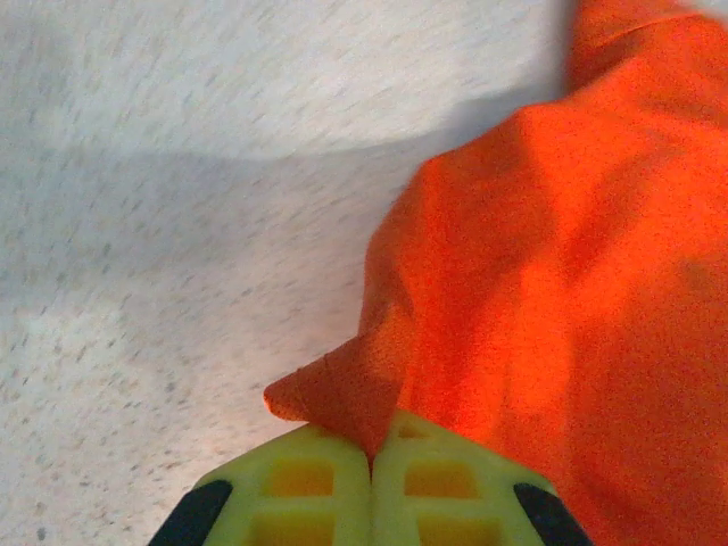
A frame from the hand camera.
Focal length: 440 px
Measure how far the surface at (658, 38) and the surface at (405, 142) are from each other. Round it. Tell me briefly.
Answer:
Just about 0.19 m.
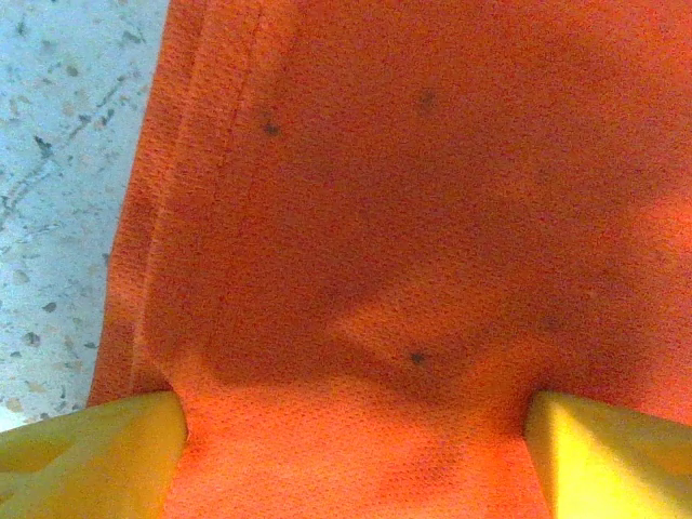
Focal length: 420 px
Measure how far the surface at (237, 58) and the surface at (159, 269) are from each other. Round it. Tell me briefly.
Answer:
Just about 0.04 m.
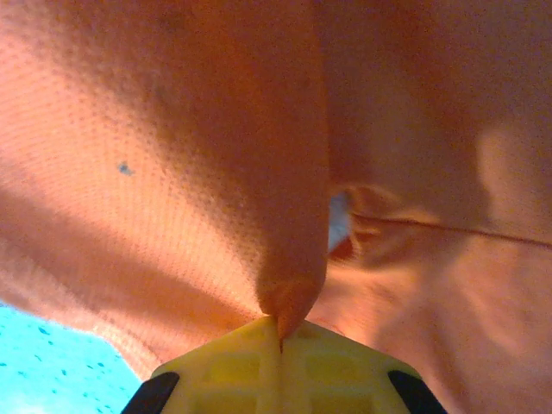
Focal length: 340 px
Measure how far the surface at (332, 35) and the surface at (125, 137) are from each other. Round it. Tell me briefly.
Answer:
Just about 0.07 m.
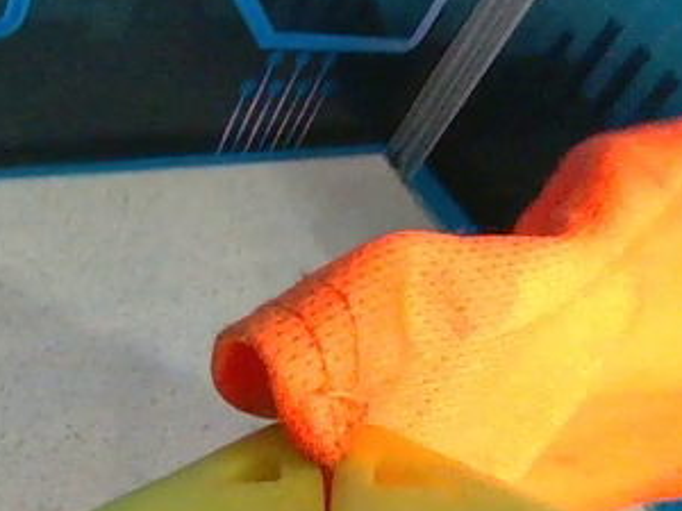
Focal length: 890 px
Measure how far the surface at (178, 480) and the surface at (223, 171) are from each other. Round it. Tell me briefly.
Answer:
Just about 0.88 m.
